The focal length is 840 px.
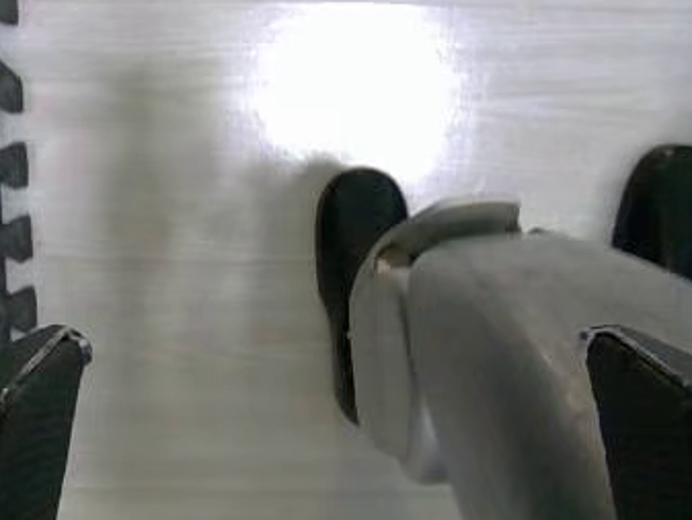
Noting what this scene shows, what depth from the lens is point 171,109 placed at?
0.571 m

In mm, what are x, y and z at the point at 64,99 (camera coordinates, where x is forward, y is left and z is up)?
(558, 193, 110)

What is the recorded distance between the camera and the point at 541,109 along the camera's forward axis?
59.4cm

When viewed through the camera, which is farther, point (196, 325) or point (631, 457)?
point (196, 325)

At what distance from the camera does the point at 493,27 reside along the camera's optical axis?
23.06 inches

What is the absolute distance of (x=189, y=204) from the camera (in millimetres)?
587

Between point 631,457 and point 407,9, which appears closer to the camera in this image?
point 631,457

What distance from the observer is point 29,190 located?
566 mm

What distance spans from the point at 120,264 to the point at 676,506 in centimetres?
53.5

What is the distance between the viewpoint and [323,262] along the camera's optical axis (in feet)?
1.940

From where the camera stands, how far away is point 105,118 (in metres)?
0.564

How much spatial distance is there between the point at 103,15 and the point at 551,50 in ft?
1.013

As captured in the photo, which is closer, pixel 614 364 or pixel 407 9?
pixel 614 364

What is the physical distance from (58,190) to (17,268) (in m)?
0.064

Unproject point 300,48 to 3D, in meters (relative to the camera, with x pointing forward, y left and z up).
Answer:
(0.577, 0.032, 0.146)

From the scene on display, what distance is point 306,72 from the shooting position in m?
0.581

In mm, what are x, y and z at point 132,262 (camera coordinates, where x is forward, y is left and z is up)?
(588, 154, -1)

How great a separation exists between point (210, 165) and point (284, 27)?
0.108 metres

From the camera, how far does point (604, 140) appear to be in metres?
0.600

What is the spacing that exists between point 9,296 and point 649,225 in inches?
17.82

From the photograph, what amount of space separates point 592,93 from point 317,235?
0.709 feet
